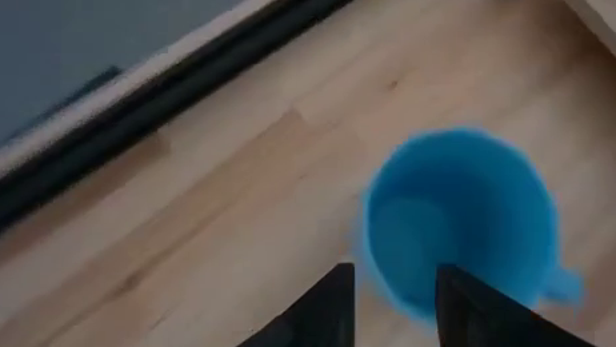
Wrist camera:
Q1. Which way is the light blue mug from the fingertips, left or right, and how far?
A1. Around 4.5 centimetres right.

